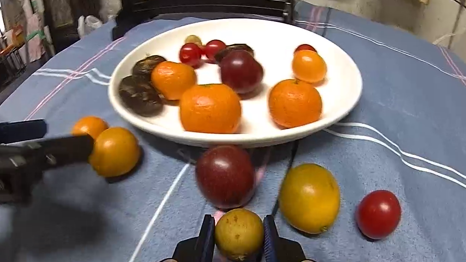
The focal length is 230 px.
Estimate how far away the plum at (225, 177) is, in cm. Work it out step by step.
Physical size ≈ 3.5 cm
Edge pixels: (197, 184), (255, 170)
Size in pixels = √((255 - 197)² + (184 - 170)²) = 60 px
Distance from the camera = focal length × physical size / size in pixels = 230 × 3.5 / 60 = 13.4 cm
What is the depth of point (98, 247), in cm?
13.0
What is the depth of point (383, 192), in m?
0.124
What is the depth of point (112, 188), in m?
0.160
